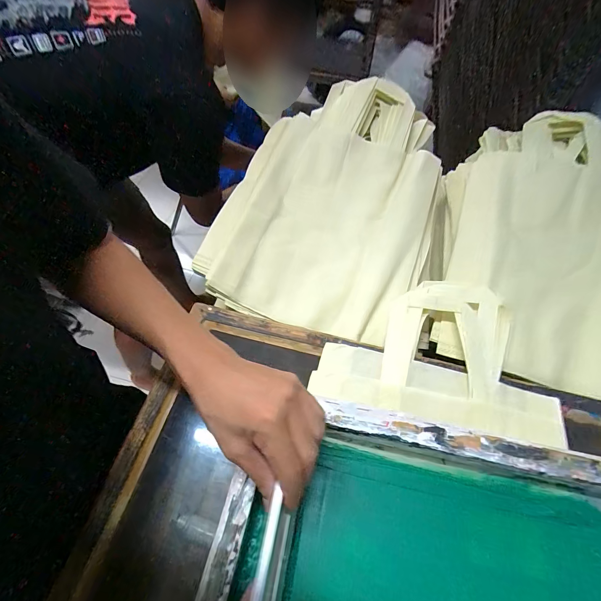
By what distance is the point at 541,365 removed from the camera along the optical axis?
16.94 inches

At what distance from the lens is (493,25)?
0.594 metres

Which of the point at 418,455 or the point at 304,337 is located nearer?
the point at 418,455

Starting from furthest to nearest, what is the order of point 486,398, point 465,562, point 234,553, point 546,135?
point 546,135
point 486,398
point 465,562
point 234,553

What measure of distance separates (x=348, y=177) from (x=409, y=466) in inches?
18.98

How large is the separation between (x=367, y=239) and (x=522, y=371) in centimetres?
30.4

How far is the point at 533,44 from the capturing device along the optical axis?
622 mm

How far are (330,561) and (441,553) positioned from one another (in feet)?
0.346

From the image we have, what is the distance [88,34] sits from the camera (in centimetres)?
48.8

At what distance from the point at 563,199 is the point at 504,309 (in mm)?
224

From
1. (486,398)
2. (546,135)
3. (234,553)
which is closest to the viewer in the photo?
(234,553)

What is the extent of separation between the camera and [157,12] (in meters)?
1.025

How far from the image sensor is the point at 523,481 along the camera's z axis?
1.127 ft

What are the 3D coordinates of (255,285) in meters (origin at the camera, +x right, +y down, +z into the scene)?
(-0.069, -0.023, 0.494)

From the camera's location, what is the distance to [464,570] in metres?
0.300

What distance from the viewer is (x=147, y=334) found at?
0.300 meters

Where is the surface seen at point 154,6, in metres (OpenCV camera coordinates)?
(-0.474, -0.955, 1.051)

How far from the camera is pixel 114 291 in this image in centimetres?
31.1

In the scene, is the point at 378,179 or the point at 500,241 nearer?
the point at 500,241

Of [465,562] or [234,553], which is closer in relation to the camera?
[234,553]

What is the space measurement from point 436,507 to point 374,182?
0.504m

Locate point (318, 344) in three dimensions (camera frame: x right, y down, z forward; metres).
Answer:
(0.025, 0.059, 0.434)

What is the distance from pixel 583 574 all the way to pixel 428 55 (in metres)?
2.040
